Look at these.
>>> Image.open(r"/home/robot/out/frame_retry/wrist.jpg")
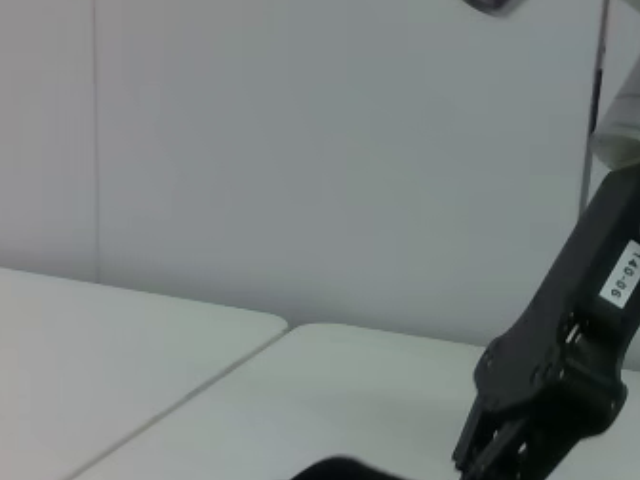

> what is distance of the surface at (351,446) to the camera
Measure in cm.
65.3
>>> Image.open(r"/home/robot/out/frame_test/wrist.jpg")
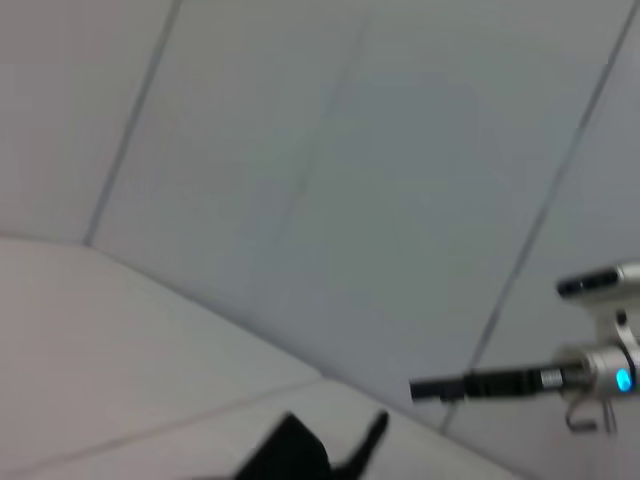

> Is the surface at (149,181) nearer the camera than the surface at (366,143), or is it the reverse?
surface at (366,143)
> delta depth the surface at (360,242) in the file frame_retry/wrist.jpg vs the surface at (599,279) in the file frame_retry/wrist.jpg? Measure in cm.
45.8
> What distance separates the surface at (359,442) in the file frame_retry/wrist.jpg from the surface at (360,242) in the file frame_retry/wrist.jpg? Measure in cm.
24.3
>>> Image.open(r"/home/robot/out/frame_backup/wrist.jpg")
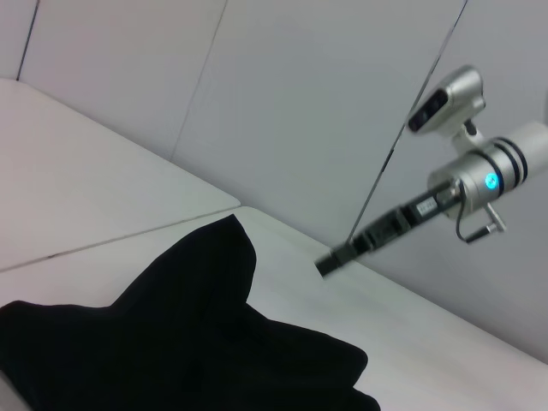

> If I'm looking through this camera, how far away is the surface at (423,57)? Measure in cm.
84.0
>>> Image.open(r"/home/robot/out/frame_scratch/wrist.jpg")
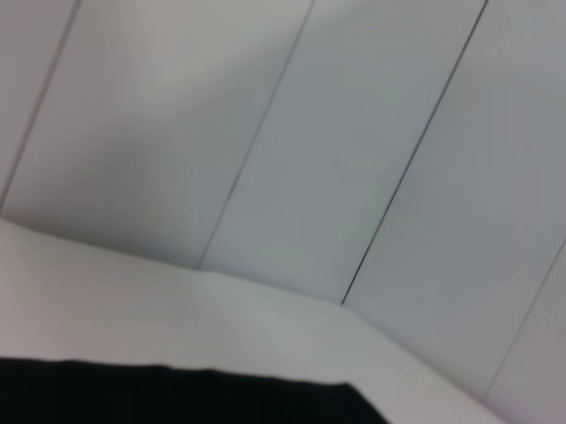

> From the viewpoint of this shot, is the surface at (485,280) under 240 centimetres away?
yes
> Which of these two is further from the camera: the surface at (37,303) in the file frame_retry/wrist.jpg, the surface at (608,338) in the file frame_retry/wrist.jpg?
surface at (37,303) in the file frame_retry/wrist.jpg
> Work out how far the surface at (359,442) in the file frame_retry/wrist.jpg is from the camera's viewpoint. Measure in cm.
65.7
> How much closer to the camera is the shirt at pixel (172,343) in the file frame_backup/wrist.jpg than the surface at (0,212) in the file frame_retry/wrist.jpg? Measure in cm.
53.3
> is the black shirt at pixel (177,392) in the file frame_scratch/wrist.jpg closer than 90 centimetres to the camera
yes
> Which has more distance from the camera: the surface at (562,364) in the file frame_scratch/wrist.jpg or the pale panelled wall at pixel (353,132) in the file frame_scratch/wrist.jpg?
pale panelled wall at pixel (353,132) in the file frame_scratch/wrist.jpg
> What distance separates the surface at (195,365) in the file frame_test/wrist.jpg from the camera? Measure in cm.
82.3
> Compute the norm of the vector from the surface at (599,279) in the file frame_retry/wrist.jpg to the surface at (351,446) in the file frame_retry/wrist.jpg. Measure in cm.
27.3
